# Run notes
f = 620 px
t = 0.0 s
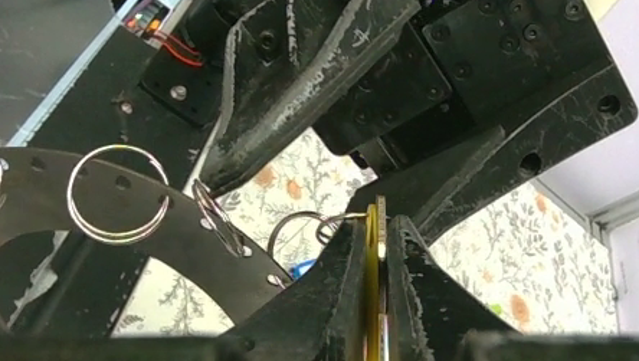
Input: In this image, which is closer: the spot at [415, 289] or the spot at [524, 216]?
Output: The spot at [415, 289], I think.
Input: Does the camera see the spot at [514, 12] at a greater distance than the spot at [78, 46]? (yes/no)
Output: no
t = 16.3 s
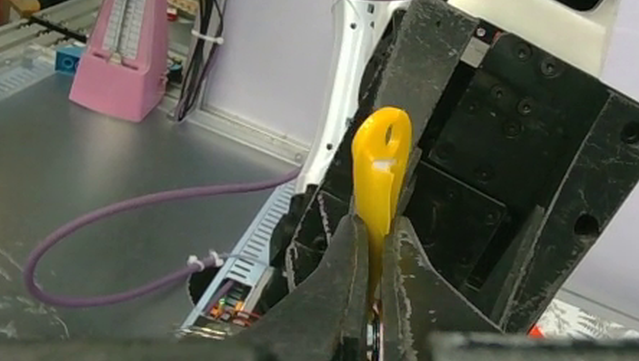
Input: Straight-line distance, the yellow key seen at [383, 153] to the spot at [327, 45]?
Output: Straight line: 68.7 cm.
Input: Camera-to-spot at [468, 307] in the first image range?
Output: Depth: 8.9 cm.
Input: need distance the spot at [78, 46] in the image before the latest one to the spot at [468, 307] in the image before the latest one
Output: 53.4 cm or so.
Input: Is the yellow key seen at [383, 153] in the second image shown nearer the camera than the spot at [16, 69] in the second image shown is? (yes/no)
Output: yes
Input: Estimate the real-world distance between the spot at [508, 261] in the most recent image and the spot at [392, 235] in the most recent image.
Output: roughly 7.0 cm
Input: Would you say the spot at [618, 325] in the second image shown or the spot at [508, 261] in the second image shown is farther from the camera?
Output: It's the spot at [618, 325] in the second image shown.
